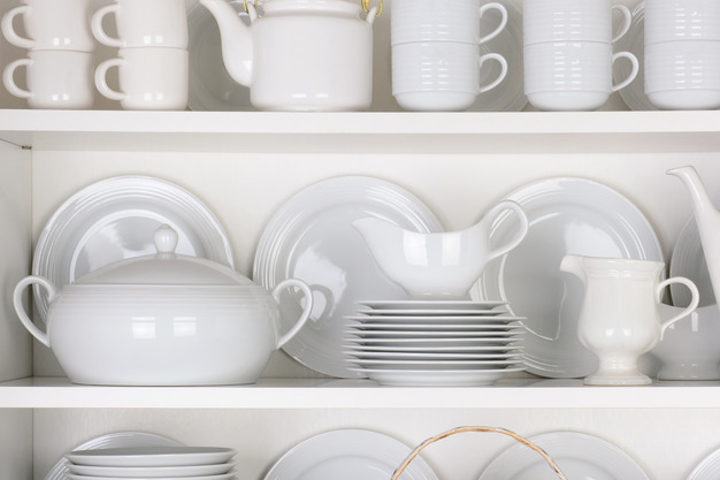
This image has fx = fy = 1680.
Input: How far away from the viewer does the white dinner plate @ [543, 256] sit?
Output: Approx. 6.3 feet.
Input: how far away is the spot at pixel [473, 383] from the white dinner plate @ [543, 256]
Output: Approx. 0.9 feet.
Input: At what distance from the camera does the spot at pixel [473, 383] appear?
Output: Approx. 5.6 feet.
